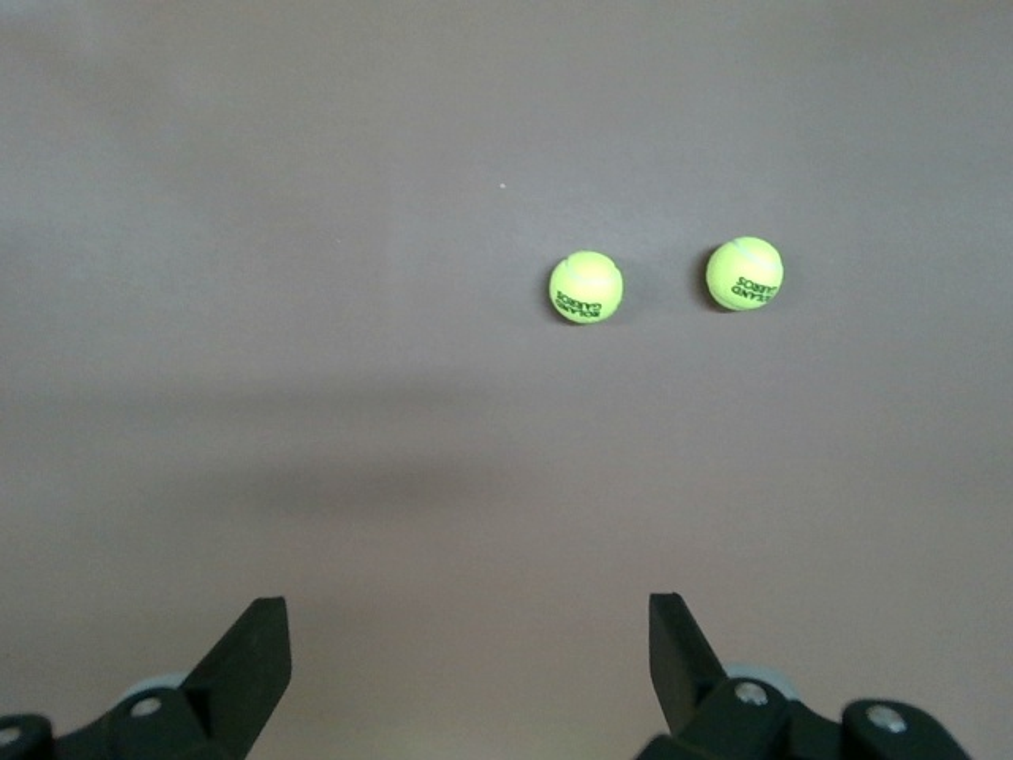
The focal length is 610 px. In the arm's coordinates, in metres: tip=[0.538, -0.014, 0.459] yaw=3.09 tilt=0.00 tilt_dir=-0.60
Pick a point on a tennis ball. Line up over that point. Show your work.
Tennis ball: at (586, 284)
Where the gripper would land: (495, 389)
Error right in the picture: about 0.085 m
Error up in the picture: about 0.102 m
Picture right, in the arm's axes = (cos(yaw), sin(yaw)) = (cos(3.09), sin(3.09)) = (-0.999, 0.052)
Picture up, in the arm's axes = (-sin(yaw), cos(yaw)) = (-0.052, -0.999)
Move = error right * picture right + error up * picture up = 0.085 * (-0.999, 0.052) + 0.102 * (-0.052, -0.999) = (-0.090, -0.097) m
Goal = tip + move = (0.538, -0.014) + (-0.090, -0.097) = (0.448, -0.111) m
Length of the move = sqrt((-0.090)^2 + (-0.097)^2) = 0.132 m
Lined up before the move (within 0.02 m)? 0.132 >= 0.02, so no
